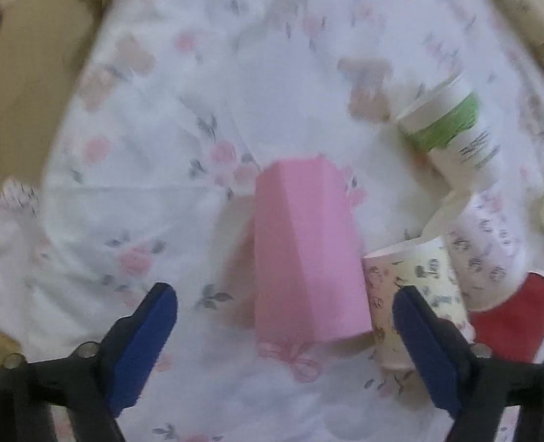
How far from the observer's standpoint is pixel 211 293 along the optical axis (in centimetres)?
18.2

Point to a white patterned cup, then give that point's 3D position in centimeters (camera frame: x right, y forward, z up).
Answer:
(488, 244), at (14.3, 16.2, -1.7)

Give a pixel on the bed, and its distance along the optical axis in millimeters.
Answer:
(233, 63), 196 millimeters

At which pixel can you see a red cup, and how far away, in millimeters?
(512, 318), 159 millimeters

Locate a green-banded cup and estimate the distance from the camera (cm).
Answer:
(454, 132), 17.3 cm

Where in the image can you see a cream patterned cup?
[423,284]

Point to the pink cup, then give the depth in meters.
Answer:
(307, 253), 0.144 meters

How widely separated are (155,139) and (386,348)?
0.634 ft

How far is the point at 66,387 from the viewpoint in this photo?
54 millimetres

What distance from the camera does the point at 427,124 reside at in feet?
0.591

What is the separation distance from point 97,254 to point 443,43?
1.218 feet

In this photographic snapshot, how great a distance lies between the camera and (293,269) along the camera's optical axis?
0.143 m

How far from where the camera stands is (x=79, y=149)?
162mm

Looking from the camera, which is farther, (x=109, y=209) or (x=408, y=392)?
(x=408, y=392)

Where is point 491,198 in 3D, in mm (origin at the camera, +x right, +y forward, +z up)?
(210, 233, 19)

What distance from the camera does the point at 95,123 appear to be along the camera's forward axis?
0.165 m

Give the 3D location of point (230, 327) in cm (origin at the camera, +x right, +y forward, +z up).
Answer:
(-2.7, 18.1, -6.7)

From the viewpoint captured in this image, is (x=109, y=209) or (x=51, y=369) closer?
(x=51, y=369)

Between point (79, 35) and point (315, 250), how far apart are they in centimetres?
98.6

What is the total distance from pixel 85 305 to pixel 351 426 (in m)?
0.208

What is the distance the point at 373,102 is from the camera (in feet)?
0.720

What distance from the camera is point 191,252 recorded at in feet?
0.597
